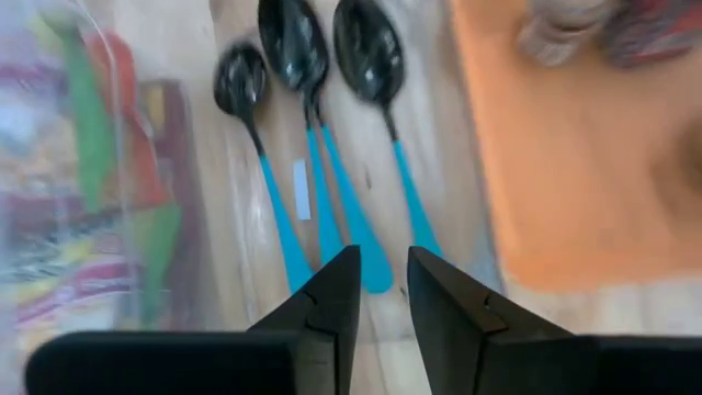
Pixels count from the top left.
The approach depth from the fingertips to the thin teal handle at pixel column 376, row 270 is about 10.0 cm.
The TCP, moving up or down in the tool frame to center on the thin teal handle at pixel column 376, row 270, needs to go 6.6 cm down.
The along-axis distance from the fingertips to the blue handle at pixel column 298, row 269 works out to 11.0 cm.
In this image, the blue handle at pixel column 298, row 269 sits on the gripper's left.
